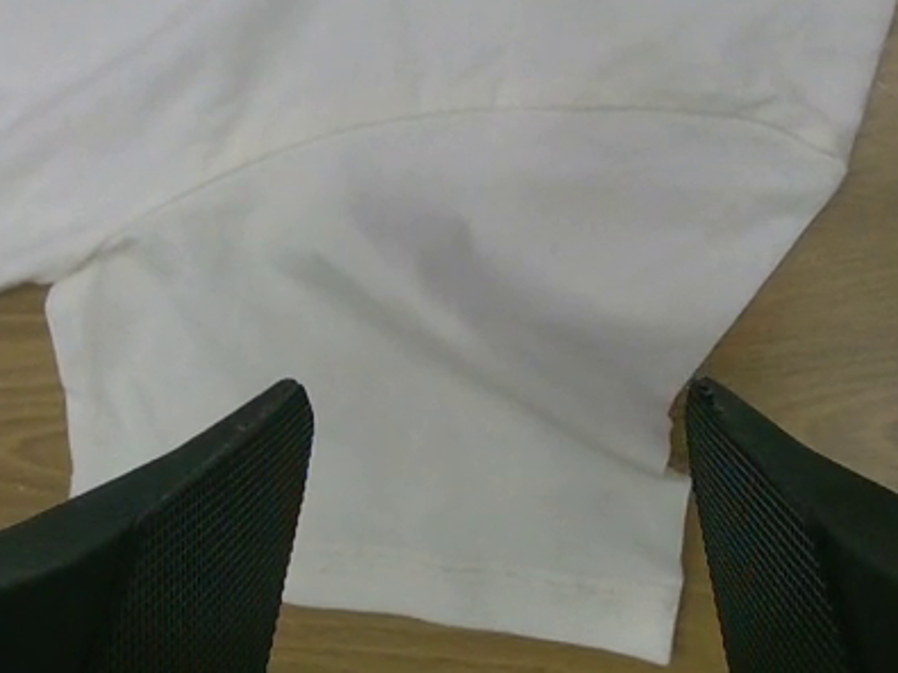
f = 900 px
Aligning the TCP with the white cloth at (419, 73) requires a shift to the left.
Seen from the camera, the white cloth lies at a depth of 23.7 centimeters.
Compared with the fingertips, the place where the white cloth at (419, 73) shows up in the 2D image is higher.
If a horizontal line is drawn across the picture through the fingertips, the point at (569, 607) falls below it.
